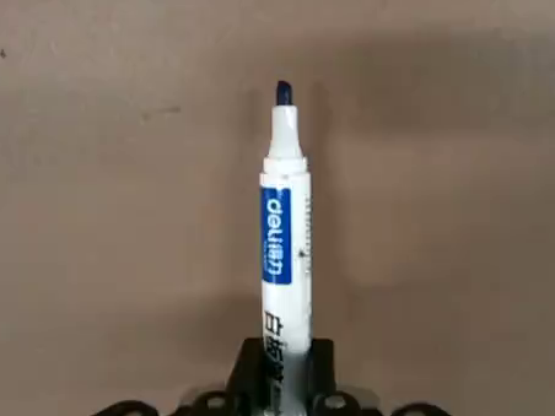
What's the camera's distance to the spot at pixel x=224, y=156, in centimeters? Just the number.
16.1
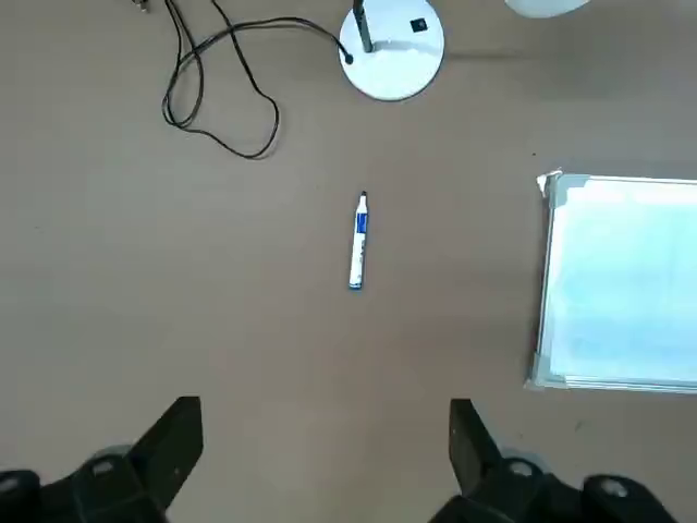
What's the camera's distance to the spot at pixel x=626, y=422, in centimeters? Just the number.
60.5
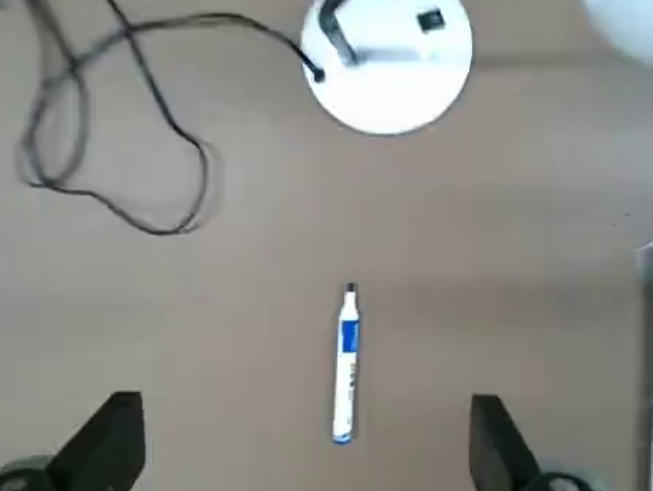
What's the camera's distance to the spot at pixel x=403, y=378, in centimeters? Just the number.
48.1
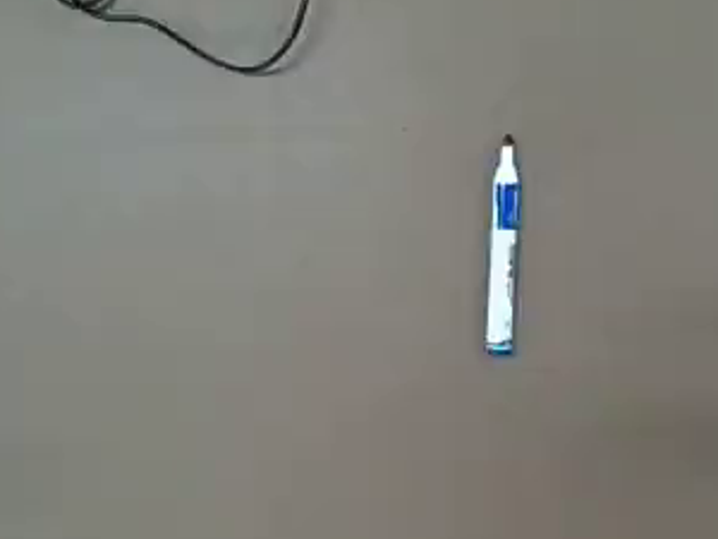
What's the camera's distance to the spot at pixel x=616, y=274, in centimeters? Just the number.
57.2
